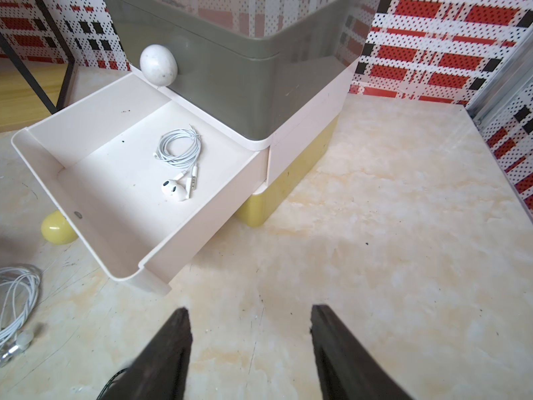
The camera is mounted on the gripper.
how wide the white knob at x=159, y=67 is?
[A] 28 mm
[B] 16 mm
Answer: A
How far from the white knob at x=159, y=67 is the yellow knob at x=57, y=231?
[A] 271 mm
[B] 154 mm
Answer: B
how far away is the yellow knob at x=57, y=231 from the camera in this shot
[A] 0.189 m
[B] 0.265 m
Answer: A
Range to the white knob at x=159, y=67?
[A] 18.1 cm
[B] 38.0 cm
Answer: A
